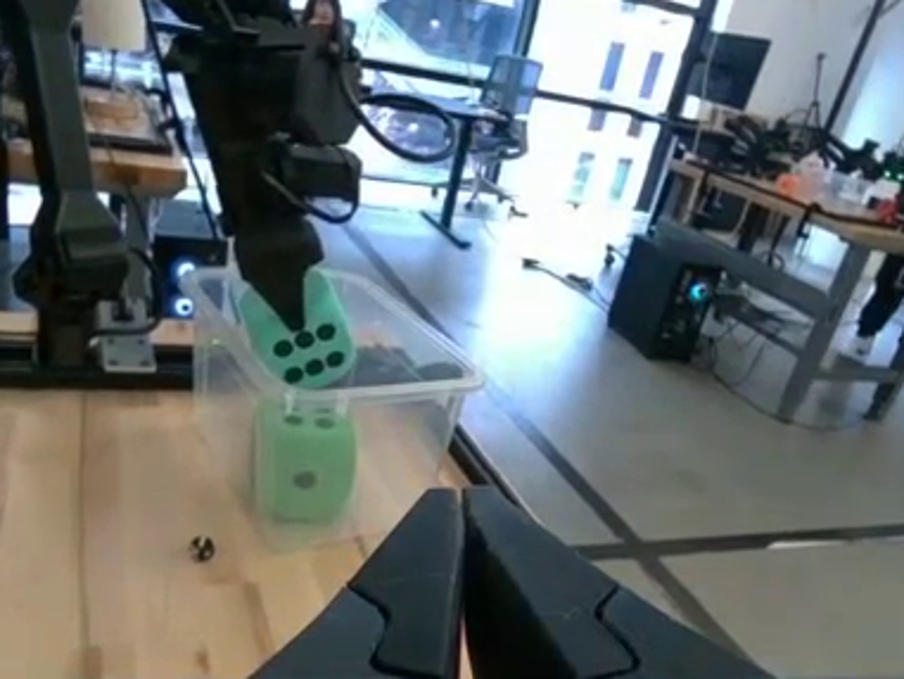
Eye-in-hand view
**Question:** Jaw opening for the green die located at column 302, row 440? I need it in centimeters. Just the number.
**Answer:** 7.3

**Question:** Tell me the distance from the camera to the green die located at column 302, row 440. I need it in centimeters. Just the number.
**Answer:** 55.3

